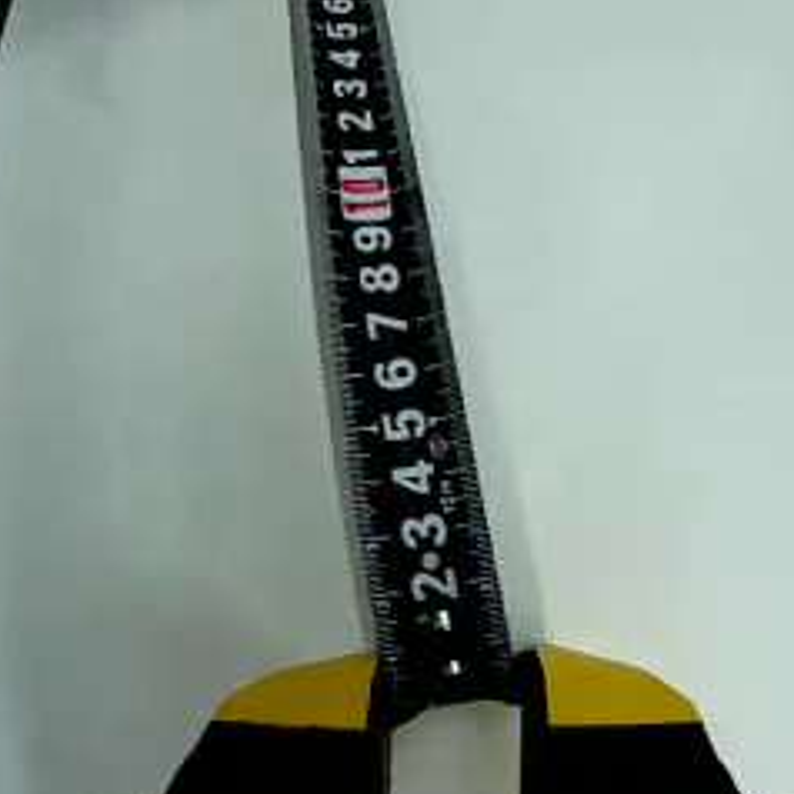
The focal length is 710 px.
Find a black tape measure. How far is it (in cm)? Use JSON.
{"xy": [408, 475], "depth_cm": 11.9}
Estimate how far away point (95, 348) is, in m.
0.15
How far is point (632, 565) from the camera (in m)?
0.13
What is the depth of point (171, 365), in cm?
15.1
